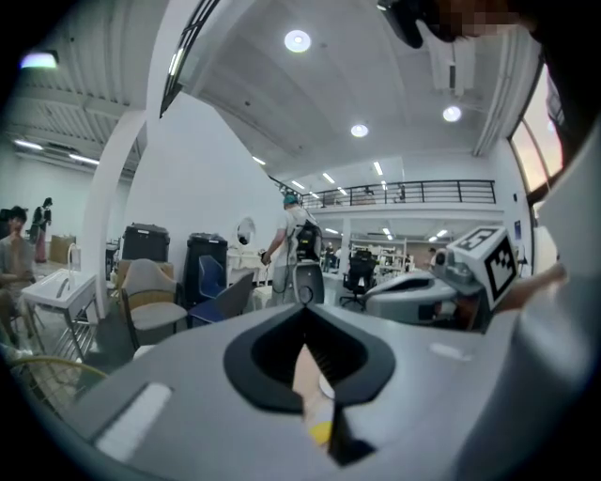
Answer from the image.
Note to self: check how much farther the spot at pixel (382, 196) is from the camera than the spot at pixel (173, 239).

3.2 m

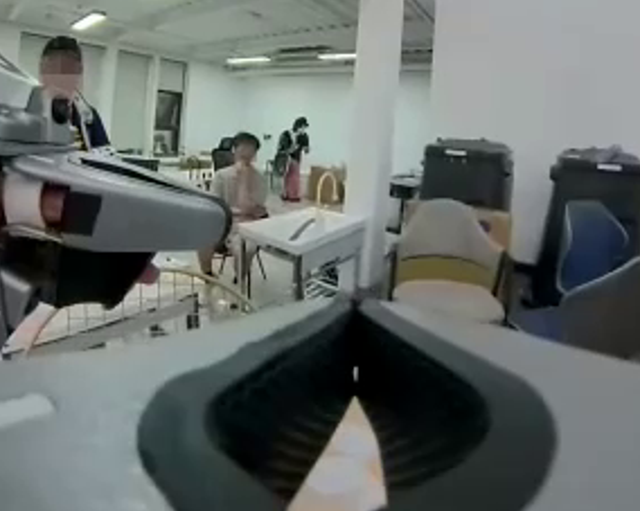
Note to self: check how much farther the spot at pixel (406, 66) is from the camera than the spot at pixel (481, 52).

2.6 m

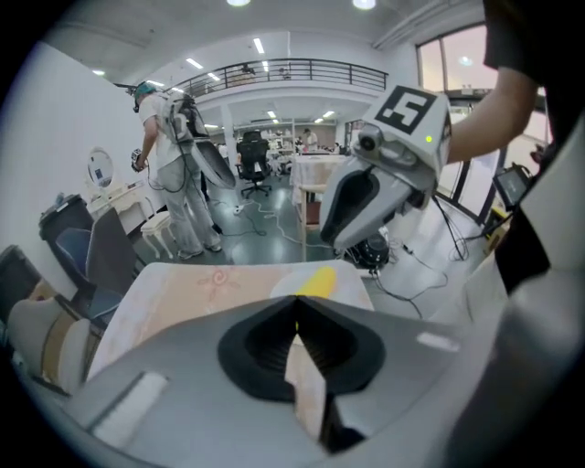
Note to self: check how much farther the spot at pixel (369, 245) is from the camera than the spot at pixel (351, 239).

1.0 m

